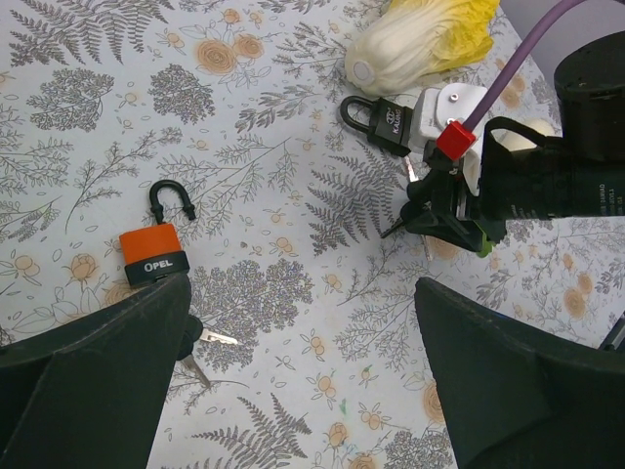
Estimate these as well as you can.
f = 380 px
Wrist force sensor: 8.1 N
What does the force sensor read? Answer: 8.1 N
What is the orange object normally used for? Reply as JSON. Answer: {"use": "locking things shut"}
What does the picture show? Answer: Robot grippers are over a floral-patterned surface with an orange padlock, a black padlock, keys and a pale yellow leafy vegetable.
Next: pixel column 81, row 377 or the orange OPEL padlock at column 154, row 252, which is closer to the camera? Answer: Pixel column 81, row 377
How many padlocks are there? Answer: There are two padlocks.
